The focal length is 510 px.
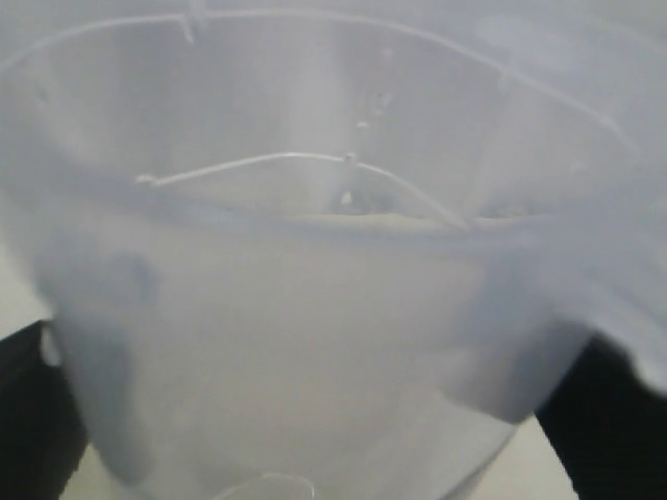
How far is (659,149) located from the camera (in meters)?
0.333

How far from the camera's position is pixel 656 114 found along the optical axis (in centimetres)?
32.7

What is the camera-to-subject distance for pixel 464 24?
0.375 meters

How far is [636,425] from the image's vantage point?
7.7cm

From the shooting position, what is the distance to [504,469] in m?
0.199

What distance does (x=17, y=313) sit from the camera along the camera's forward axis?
0.745 ft

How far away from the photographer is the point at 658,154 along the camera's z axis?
13.17 inches

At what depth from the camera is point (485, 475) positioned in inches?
7.71

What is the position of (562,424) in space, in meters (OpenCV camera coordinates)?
(0.042, 0.036, 0.094)

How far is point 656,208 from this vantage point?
33.2 cm
